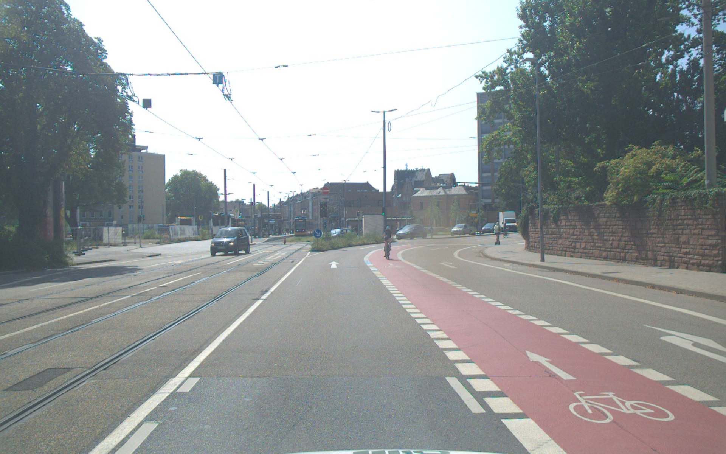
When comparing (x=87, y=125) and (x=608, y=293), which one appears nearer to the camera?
(x=608, y=293)

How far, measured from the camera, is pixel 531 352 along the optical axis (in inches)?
294

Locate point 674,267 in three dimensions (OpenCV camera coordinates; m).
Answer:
(10.25, 1.42, 20.47)

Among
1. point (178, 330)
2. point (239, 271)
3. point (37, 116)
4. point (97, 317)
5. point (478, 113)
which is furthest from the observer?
point (478, 113)

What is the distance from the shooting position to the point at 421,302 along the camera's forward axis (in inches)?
505

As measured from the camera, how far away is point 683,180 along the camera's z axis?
68.5ft

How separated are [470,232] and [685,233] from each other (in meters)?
58.4

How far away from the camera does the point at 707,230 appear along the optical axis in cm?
1869

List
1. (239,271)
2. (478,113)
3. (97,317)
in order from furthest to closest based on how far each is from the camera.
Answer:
(478,113), (239,271), (97,317)

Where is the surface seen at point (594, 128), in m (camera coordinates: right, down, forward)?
(10.95, -4.38, 29.59)

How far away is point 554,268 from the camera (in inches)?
922

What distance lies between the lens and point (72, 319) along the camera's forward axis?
419 inches

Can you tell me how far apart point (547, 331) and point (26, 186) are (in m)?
26.3

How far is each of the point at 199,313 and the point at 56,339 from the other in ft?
9.86

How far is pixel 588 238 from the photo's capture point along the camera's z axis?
2758cm

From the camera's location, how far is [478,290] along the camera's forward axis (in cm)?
1527

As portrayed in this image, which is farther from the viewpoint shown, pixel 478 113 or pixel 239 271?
pixel 478 113

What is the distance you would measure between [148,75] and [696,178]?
19.1m

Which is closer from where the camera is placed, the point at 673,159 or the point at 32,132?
the point at 673,159

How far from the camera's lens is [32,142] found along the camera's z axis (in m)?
27.7

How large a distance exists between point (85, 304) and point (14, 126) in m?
16.9

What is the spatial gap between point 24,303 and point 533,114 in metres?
25.8

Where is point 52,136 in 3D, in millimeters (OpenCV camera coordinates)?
(-14109, -3683, 27195)
